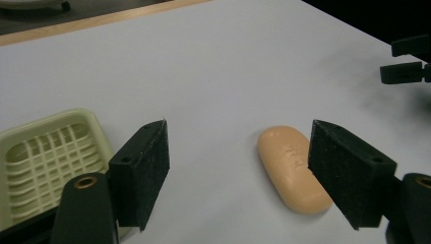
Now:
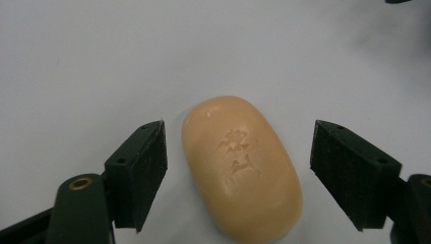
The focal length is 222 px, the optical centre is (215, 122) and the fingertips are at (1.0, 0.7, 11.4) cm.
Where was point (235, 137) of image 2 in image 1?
[295, 148]
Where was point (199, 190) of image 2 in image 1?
[272, 177]
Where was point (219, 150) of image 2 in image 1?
[285, 154]
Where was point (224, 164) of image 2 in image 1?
[290, 162]
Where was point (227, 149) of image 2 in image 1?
[290, 154]
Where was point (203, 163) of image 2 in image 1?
[276, 160]
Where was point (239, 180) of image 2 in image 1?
[299, 171]
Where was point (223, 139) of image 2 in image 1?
[287, 148]
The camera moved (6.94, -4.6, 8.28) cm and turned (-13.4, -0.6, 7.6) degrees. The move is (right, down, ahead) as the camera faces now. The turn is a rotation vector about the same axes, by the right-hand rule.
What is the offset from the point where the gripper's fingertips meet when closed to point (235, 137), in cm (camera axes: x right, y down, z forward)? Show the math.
Match in image 1: (295, 148)
Lens distortion: small
Corrected for the turn = (295, 148) rotated by (13.4, 0.6, -7.6) degrees = (297, 85)
Shift in x = 297 − 235 = 62 px
Pixels from centre = 297 − 215 = 82 px
Depth = (focal length × move right − pixels from centre × move ahead) / shift = (222 × 6.94 − 82 × 8.28) / 62 = (1540.68 − 678.96) / 62 = 861.72 / 62 = 13.9 cm
Right of the camera = (x − centre x) × depth / focal length = (235 − 215) × 13.9 / 222 = 1.3 cm
Down from the camera = (y − centre y) × depth / focal length = (137 − 122) × 13.9 / 222 = 0.9 cm
Offset = (right, down, depth) − fingertips = (1.3, 0.9, 13.9) − (1.0, 0.7, 11.4) = (0.3, 0.2, 2.5) cm
Between the fingers? no
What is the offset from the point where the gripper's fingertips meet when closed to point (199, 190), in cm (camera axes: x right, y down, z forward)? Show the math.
Match in image 1: (272, 177)
Lens distortion: small
Corrected for the turn = (272, 177) rotated by (13.4, 0.6, -7.6) degrees = (276, 116)
Shift in x = 276 − 199 = 77 px
Pixels from centre = 276 − 215 = 61 px
Depth = (focal length × move right − pixels from centre × move ahead) / shift = (222 × 6.94 − 61 × 8.28) / 77 = (1540.68 − 505.08) / 77 = 1035.6 / 77 = 13.4 cm
Right of the camera = (x − centre x) × depth / focal length = (199 − 215) × 13.4 / 222 = -1.0 cm
Down from the camera = (y − centre y) × depth / focal length = (190 − 122) × 13.4 / 222 = 4.1 cm
Offset = (right, down, depth) − fingertips = (-1.0, 4.1, 13.4) − (1.0, 0.7, 11.4) = (-2.0, 3.4, 2.0) cm
Between the fingers? no
